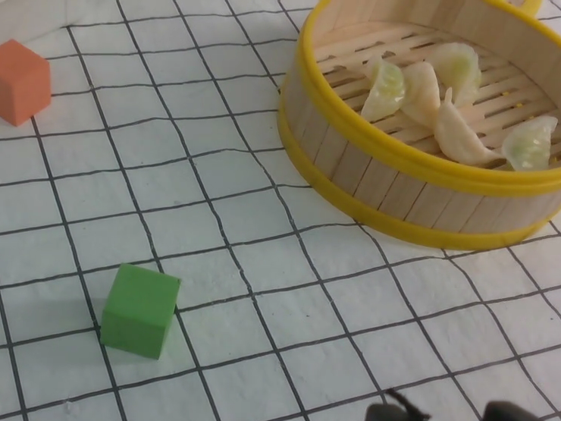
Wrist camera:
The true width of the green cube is 3.5 cm.
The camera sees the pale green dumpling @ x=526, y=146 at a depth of 43.2 cm.
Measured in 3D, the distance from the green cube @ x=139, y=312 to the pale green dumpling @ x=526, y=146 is 27.0 cm.
